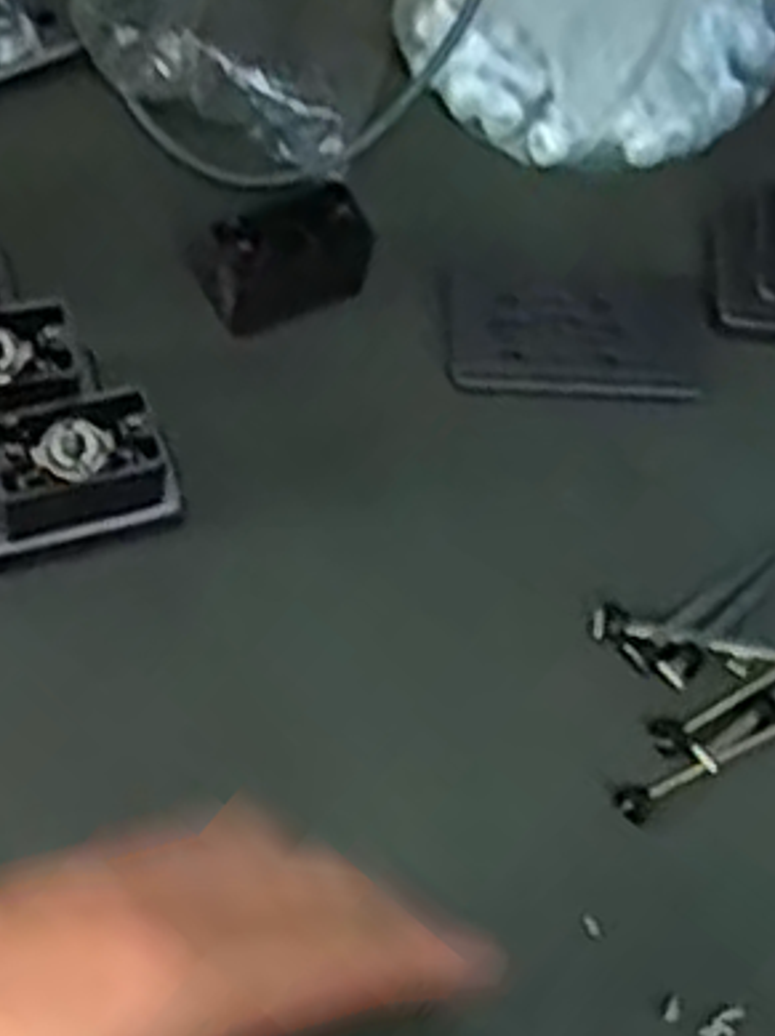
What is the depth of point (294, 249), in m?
0.51
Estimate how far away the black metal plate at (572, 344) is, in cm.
52.6
